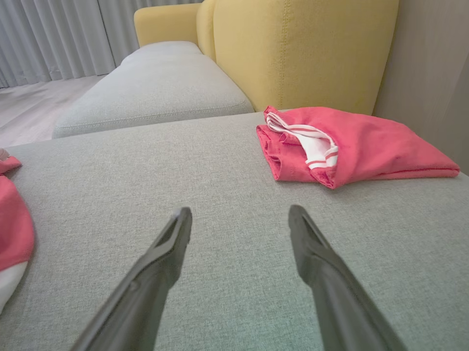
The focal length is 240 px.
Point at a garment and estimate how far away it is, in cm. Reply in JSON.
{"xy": [335, 147], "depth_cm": 23.0}
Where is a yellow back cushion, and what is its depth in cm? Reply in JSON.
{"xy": [302, 48], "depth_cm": 54.8}
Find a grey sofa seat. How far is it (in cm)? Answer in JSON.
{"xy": [168, 86], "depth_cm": 75.3}
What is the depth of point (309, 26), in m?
0.523
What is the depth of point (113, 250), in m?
0.201
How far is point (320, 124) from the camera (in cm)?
32.8
